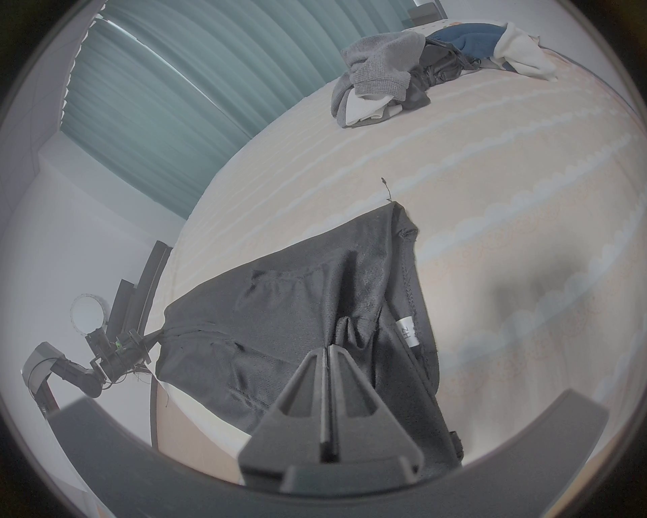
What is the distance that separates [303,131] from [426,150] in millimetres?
401

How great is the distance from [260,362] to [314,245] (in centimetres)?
12.3

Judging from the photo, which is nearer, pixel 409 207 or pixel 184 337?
pixel 409 207

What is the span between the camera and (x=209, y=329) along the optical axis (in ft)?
0.704

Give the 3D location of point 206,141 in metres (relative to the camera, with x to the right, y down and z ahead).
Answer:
(-1.095, -1.101, 1.249)

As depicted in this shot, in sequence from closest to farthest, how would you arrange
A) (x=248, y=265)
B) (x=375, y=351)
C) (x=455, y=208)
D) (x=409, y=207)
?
(x=375, y=351)
(x=455, y=208)
(x=409, y=207)
(x=248, y=265)

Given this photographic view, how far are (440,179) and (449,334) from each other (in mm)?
137

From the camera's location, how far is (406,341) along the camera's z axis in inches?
3.84

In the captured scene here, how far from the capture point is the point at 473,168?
0.397ft

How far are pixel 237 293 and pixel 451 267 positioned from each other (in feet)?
0.763

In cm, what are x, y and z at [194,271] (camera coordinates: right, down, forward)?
(-36.5, 3.5, 42.6)

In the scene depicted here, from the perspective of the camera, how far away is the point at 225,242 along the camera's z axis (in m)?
0.355

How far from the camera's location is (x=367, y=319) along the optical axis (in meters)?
0.108

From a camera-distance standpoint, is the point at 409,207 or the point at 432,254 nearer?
the point at 432,254

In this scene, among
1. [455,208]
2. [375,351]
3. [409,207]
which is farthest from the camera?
[409,207]

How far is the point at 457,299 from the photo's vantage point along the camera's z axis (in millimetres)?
96

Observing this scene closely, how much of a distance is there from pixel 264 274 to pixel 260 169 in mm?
417

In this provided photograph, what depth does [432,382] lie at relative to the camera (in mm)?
79

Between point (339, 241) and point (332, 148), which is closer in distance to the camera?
point (339, 241)

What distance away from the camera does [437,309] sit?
10.2 cm

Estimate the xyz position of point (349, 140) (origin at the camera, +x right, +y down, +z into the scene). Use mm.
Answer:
(46, -200, 259)

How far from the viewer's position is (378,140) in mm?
218

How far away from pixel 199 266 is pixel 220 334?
297 mm
